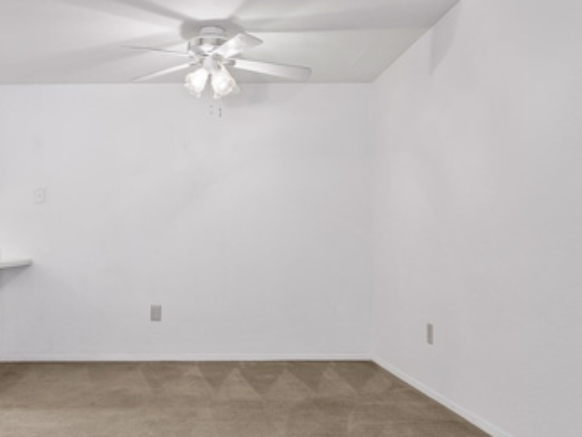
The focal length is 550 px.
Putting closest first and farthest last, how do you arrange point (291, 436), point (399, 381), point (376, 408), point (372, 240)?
point (291, 436) < point (376, 408) < point (399, 381) < point (372, 240)

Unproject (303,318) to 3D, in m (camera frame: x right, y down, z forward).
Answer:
(0.08, 0.82, 4.58)

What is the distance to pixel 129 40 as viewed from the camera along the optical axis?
11.5ft

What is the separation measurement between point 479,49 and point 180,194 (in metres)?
2.38

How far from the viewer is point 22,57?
366cm

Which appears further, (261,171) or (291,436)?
(261,171)

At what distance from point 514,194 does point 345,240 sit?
2064 millimetres

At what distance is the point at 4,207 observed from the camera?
13.7 feet

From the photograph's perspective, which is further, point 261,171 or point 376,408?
point 261,171

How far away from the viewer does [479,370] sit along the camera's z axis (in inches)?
117

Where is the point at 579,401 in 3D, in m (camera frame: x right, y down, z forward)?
(1.05, 0.69, 2.26)

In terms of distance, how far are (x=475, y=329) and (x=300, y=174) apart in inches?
80.9

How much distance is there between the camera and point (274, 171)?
460cm

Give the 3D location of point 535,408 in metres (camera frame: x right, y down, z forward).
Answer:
(1.01, 0.81, 2.52)

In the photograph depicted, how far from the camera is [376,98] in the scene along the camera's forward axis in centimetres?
472

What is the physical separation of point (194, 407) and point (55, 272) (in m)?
1.89

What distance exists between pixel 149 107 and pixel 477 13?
8.13 ft

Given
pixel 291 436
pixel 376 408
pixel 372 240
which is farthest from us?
pixel 372 240

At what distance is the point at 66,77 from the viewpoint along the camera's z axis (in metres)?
4.16

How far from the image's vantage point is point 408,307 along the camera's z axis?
3.97m

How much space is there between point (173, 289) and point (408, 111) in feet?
7.19

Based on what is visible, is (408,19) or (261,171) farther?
(261,171)

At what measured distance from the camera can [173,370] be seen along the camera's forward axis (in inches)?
156
